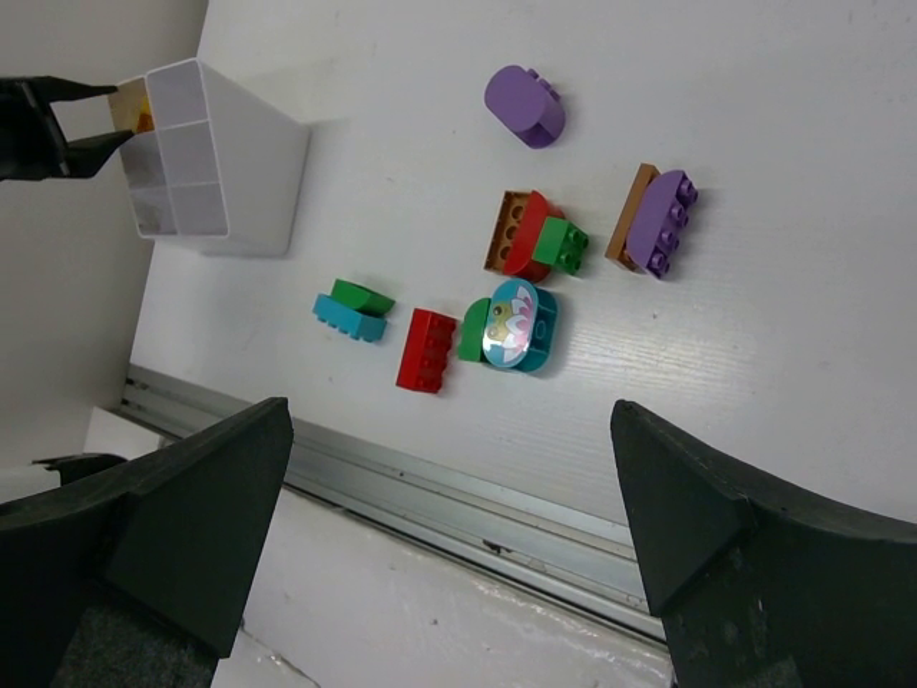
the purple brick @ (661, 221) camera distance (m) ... 0.337
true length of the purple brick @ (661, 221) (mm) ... 62
